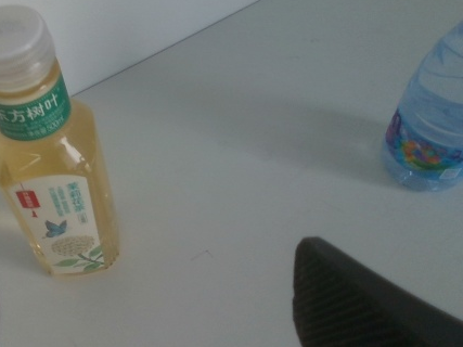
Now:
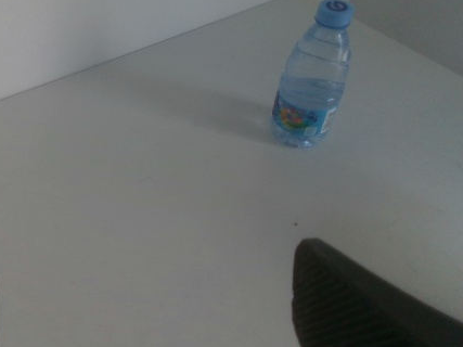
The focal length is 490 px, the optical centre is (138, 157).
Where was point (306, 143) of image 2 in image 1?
[440, 187]
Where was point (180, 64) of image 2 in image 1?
[241, 60]
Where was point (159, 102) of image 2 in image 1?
[216, 121]
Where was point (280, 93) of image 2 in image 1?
[404, 118]
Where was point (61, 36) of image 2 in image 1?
[78, 38]
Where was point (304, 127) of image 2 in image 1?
[441, 169]
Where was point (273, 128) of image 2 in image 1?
[387, 160]
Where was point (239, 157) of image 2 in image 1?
[337, 209]
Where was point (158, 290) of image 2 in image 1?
out of view
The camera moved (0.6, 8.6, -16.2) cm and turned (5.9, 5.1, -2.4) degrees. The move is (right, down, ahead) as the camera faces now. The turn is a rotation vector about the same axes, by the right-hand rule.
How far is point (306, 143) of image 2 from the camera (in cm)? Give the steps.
In image 1: (440, 187)
Lens distortion: small
With the camera's turn undone = (440, 187) rotated by (-5.9, -5.1, 2.4) degrees = (384, 247)
Disparity in y = 247 − 143 = 104 px
Pixels from centre = 247 − 157 = 90 px
Depth = (focal length × move down − pixels from centre × move ahead) ÷ disparity = (490 × 8.6 − 90 × (-16.2)) ÷ 104 = (4214 − (-1458)) ÷ 104 = 5672 ÷ 104 = 54.5 cm
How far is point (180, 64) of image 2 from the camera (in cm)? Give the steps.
In image 1: (241, 60)
Lens distortion: small
With the camera's turn undone = (241, 60) rotated by (-5.9, -5.1, 2.4) degrees = (198, 116)
Disparity in y = 116 − 64 = 52 px
Pixels from centre = 116 − 157 = -41 px
Depth = (focal length × move down − pixels from centre × move ahead) ÷ disparity = (490 × 8.6 − (-41) × (-16.2)) ÷ 52 = (4214 − 664.2) ÷ 52 = 3549.8 ÷ 52 = 68.3 cm
